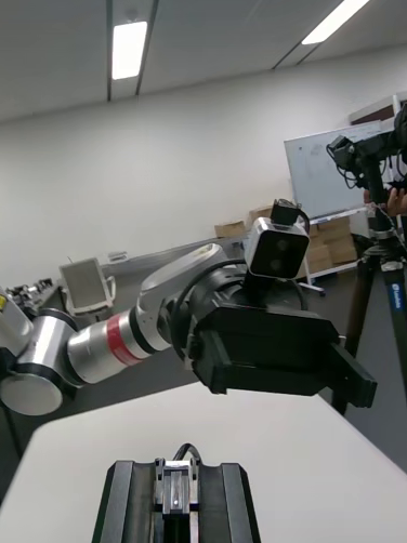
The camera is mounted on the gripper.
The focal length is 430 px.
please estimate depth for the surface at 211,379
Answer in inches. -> About 11.9 in.
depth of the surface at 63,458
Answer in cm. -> About 96.9 cm.
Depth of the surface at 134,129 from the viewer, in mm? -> About 5187 mm.
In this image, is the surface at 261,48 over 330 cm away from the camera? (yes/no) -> Yes.
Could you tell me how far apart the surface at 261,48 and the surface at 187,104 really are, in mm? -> About 1084 mm.
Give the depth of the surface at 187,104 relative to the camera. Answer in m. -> About 5.298 m.
